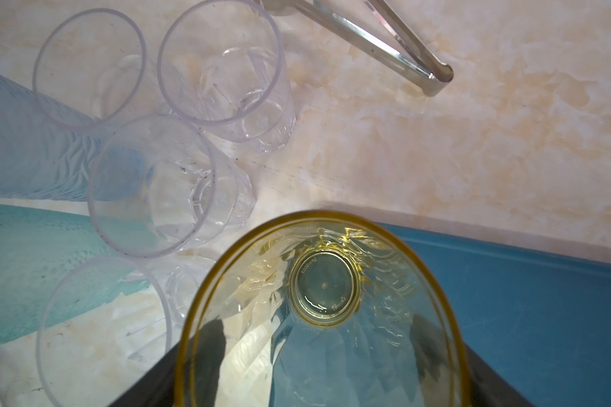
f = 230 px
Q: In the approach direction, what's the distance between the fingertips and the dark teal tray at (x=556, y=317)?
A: approximately 2.2in
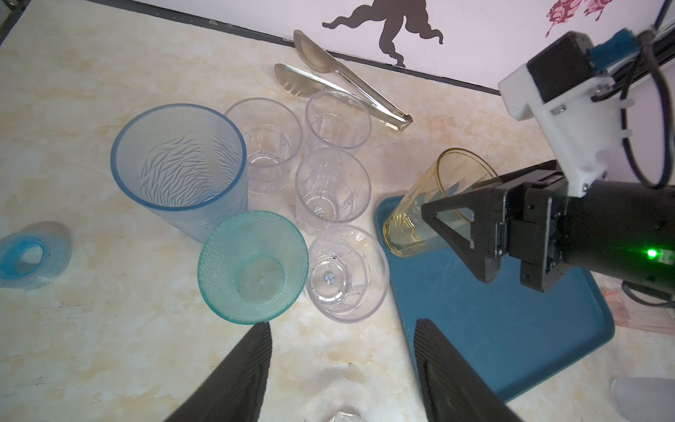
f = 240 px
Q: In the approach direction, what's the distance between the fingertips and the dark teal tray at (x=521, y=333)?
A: approximately 6.3in
